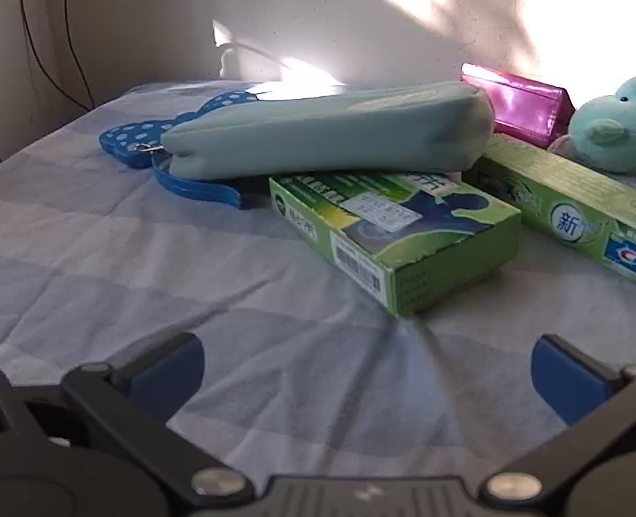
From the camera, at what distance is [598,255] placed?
0.786 ft

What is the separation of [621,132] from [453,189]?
0.14 meters

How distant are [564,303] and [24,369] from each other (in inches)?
10.29

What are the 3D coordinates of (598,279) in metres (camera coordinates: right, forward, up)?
(0.143, 0.229, -0.013)

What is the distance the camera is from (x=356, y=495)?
0.06 meters

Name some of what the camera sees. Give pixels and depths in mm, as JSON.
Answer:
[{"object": "teal pencil case", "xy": [326, 135], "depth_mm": 272}, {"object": "blue checked bedsheet", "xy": [110, 260], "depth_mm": 278}, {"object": "shiny pink pouch", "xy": [514, 101], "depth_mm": 366}, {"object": "short green box", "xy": [400, 246], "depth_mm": 213}, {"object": "teal plush toy", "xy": [635, 128], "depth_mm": 283}, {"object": "long green toothpaste box", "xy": [628, 226], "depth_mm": 220}]

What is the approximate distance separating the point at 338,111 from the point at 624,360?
0.652 ft

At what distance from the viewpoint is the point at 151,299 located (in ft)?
0.81

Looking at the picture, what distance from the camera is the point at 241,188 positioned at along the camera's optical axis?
1.070 feet

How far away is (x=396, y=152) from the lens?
26.0 centimetres

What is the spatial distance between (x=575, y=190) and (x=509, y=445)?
152 mm

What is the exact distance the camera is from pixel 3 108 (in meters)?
0.55

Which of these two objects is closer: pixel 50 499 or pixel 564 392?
pixel 50 499

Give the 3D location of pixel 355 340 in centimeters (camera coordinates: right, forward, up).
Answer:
(1.5, 21.3, -3.5)

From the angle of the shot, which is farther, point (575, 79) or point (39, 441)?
point (575, 79)

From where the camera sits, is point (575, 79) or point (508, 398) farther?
point (575, 79)

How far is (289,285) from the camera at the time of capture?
0.819 ft

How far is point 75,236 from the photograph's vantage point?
30.0 cm
